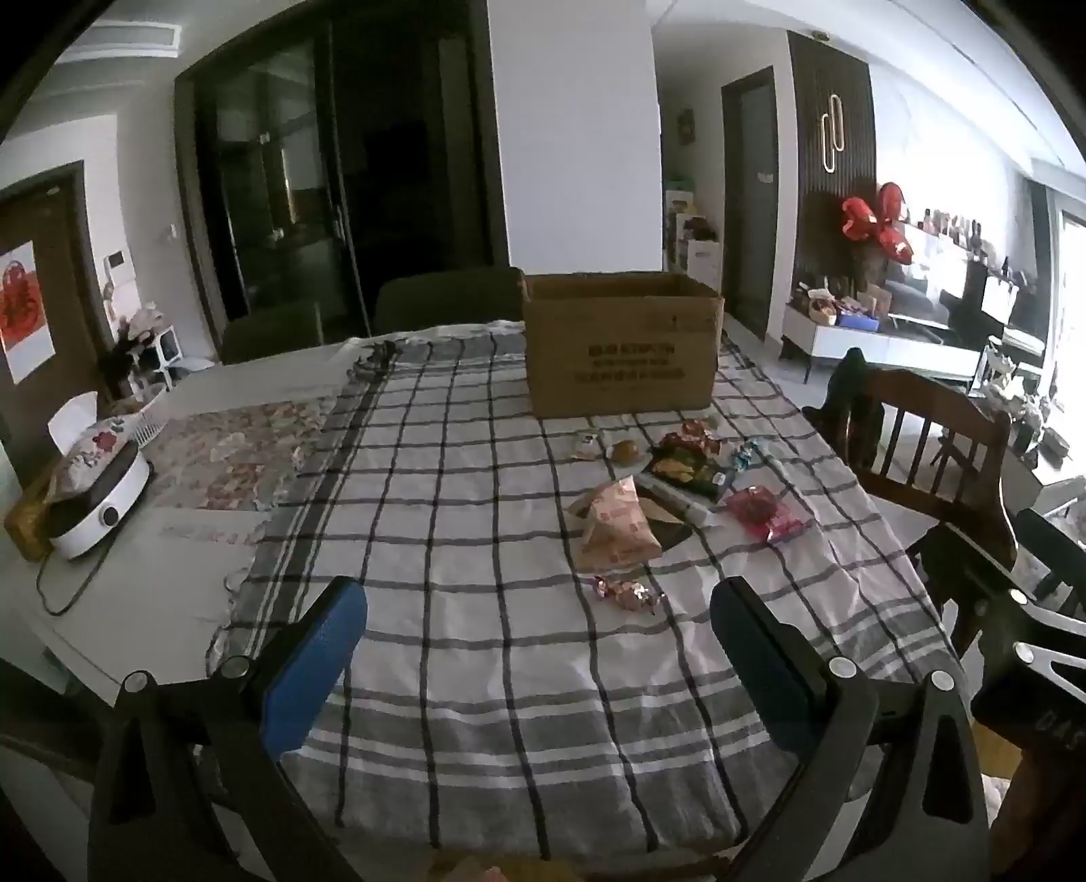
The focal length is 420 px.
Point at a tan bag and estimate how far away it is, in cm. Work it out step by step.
Pixel: (614, 526)
Edge pixels: (592, 493), (624, 568)
Size in the image = sqrt((624 - 592)^2 + (568 - 493)^2) = 82 px
Actual size ≈ 6.8 cm
Distance = focal length * actual size / size in the image = 420 * 6.8 / 82 = 34.8 cm
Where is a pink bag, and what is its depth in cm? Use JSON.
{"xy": [766, 512], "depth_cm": 33.2}
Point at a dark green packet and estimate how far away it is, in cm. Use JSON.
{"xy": [685, 467], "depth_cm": 41.1}
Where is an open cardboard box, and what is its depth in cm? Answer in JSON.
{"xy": [621, 342], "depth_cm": 45.9}
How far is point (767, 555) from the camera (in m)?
0.320
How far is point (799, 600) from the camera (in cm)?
27.6
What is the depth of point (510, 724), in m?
0.229
